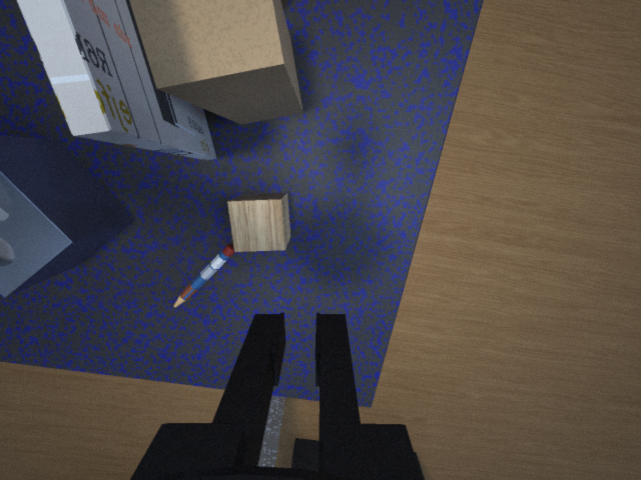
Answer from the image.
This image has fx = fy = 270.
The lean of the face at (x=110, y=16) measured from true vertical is 13°.
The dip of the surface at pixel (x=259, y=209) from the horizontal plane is 0°.
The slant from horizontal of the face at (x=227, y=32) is 0°.
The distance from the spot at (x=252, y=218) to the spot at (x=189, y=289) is 121 mm.
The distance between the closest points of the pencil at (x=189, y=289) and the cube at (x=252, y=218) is 16 mm.
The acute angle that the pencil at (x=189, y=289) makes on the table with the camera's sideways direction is 44°.
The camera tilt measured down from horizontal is 73°.
